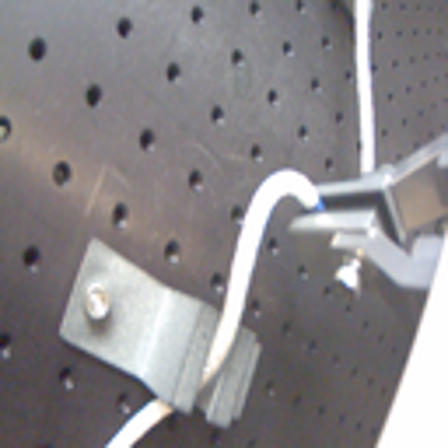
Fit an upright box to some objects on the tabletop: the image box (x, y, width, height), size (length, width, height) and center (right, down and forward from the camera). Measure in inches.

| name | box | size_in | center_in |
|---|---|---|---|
| metal bracket | [60, 242, 202, 185] | [3.4, 1.2, 1.1] | [-0.6, 1.4, 5.2] |

